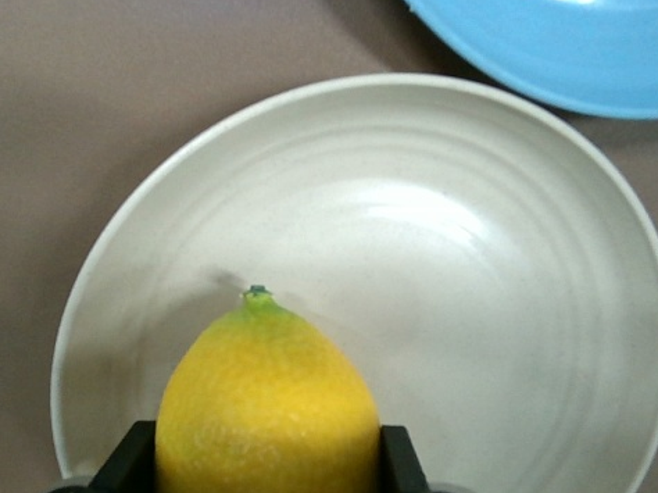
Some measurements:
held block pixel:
Not visible
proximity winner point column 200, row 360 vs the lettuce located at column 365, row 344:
Not found
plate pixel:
column 467, row 282
